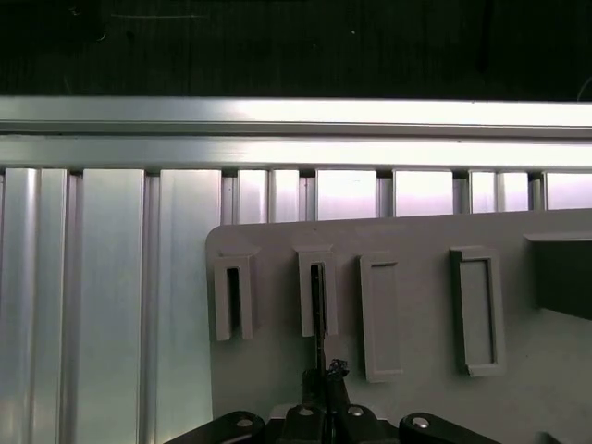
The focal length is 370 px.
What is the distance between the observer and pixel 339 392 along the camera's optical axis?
5.28 inches

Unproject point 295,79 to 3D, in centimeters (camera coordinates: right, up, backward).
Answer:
(0.2, 40.3, -99.5)

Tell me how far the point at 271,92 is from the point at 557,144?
88.8 cm

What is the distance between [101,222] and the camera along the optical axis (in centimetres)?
18.3

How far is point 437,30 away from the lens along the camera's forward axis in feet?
3.31

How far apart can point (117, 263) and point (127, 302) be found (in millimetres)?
20

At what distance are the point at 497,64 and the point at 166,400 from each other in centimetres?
116.9

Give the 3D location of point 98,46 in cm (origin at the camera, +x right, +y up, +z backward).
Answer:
(-53.8, 49.5, -99.4)

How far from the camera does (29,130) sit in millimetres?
185

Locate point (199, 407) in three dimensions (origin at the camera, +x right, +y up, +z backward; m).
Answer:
(-0.047, -0.090, -0.181)

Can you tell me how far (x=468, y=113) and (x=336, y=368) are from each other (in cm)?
14.4

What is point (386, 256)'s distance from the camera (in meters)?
0.18

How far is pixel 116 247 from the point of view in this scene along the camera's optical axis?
183mm

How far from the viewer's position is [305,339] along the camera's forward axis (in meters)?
0.18

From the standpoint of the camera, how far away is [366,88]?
1.00 meters

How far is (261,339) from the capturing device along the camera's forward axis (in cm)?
17.8

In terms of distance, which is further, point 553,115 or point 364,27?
point 364,27

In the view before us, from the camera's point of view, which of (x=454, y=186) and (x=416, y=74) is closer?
(x=454, y=186)

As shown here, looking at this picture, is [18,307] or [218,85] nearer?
[18,307]

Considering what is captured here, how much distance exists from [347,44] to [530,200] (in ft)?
3.11

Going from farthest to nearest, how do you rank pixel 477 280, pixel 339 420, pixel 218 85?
pixel 218 85 → pixel 477 280 → pixel 339 420

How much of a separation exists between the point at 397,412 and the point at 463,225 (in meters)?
0.10

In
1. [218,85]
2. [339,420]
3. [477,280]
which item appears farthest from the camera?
[218,85]
